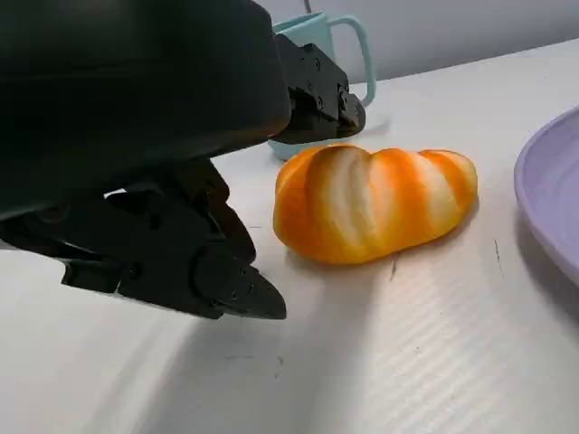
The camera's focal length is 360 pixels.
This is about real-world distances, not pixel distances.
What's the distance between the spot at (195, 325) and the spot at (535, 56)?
About 393 millimetres
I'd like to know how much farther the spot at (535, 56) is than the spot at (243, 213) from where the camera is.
About 86 millimetres
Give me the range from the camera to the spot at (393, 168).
About 161 millimetres
